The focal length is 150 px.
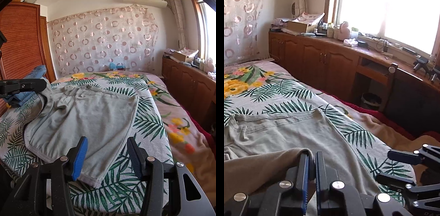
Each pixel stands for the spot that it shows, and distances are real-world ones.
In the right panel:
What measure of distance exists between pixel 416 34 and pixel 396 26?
0.785ft

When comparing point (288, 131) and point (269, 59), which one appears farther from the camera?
point (269, 59)

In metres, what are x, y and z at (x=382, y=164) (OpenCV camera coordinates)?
(0.103, 0.108, 0.267)

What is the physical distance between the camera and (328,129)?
31.6 cm

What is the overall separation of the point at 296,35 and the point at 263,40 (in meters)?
0.64

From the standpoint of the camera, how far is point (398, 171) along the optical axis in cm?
25.4

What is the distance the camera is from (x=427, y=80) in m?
1.00

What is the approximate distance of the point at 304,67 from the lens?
1.67 m

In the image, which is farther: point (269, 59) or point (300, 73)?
point (269, 59)

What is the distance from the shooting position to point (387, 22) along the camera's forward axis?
1.35 metres

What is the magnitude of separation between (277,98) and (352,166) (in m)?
0.26

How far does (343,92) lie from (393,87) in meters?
0.80

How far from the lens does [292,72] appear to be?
182.2 centimetres

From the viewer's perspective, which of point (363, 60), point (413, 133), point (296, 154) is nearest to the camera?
point (296, 154)

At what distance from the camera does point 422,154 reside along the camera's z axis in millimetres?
204

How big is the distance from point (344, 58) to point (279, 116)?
1.14m

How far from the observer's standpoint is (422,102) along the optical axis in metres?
0.60

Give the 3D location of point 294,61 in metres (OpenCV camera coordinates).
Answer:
(-0.449, -0.581, 1.734)

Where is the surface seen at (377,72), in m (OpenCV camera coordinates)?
(0.379, -0.297, 1.159)

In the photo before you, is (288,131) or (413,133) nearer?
(288,131)

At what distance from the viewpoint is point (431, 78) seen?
3.393 ft

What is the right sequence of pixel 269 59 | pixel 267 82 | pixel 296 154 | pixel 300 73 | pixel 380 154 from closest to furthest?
pixel 296 154, pixel 380 154, pixel 267 82, pixel 300 73, pixel 269 59

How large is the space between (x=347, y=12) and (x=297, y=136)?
186.0cm
